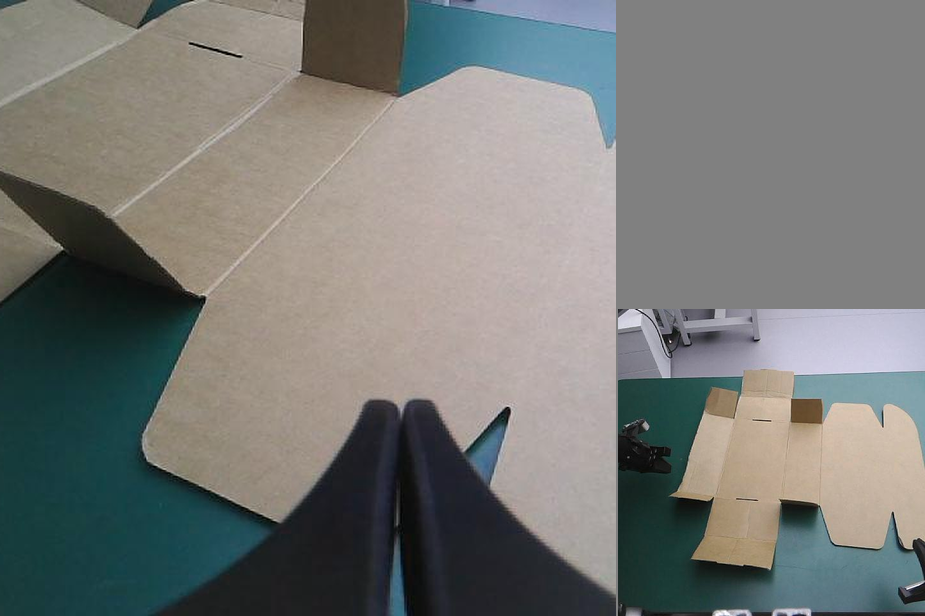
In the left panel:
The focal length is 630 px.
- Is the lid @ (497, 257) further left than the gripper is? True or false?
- false
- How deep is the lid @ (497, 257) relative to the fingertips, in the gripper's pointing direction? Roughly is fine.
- 0.28 meters
